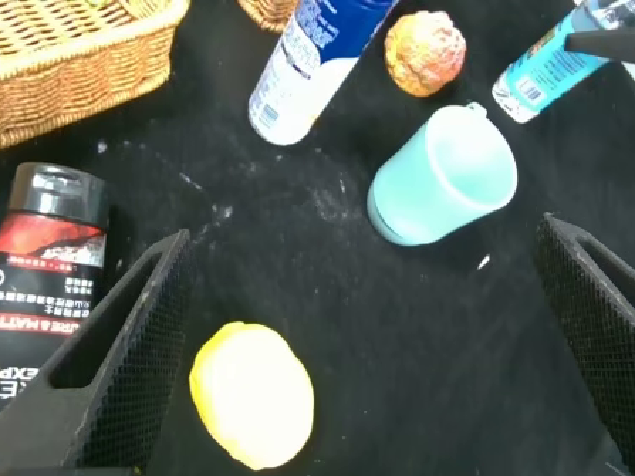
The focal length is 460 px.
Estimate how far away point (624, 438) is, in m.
0.094
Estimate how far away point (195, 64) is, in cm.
35.2
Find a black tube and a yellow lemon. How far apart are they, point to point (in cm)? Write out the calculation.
Black tube: pixel (24, 284), depth ≈ 22.4 cm
Yellow lemon: pixel (250, 394), depth ≈ 23.6 cm
Difference across the image ≈ 12.3 cm
Depth difference = 23.6 − 22.4 = 1.2 cm
Distance = √(difference across the image² + depth difference²) = √(12.3² + 1.2²) = 12.4 cm
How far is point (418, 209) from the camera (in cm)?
32.9
